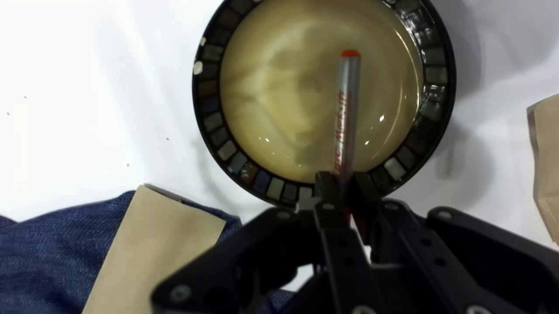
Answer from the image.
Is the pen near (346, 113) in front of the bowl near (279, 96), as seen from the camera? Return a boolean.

true

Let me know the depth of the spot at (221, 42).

24.8 centimeters

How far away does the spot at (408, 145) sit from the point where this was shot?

27.4 centimeters

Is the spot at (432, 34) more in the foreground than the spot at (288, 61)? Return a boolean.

true

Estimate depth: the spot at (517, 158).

31.9 centimeters

